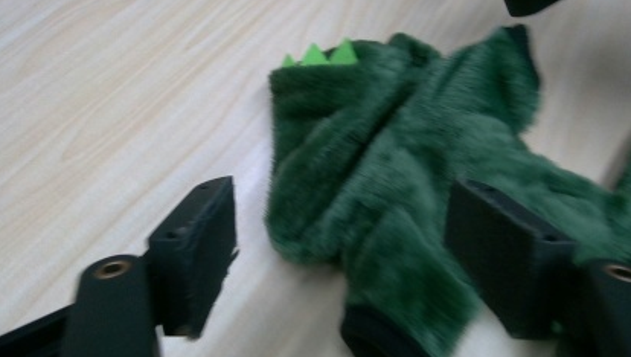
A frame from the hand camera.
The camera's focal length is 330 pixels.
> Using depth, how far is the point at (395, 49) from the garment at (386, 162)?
approx. 2.4 inches
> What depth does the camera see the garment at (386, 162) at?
approx. 6.2 inches
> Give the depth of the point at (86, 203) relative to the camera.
approx. 6.8 inches
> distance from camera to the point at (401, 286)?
approx. 5.1 inches
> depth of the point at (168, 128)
approx. 7.7 inches
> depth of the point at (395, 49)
approx. 6.7 inches
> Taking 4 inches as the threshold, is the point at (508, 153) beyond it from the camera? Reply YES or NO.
YES
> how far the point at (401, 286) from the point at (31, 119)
approx. 8.8 inches
